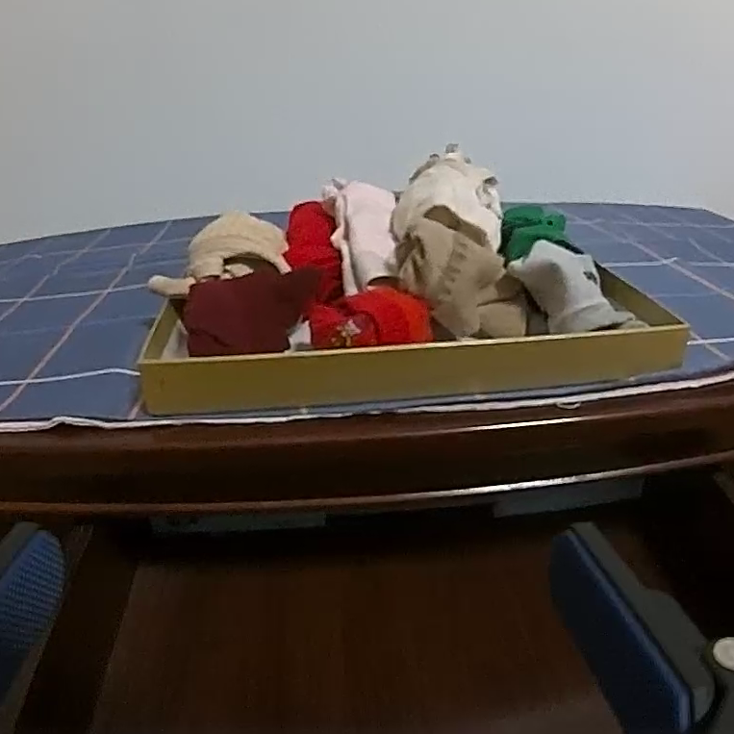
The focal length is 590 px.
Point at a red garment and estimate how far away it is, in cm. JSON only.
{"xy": [380, 315], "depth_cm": 30.4}
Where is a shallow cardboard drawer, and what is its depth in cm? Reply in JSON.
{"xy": [471, 367], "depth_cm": 28.0}
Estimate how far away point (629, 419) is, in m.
0.27
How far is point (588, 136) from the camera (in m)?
0.74
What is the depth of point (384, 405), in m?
0.29
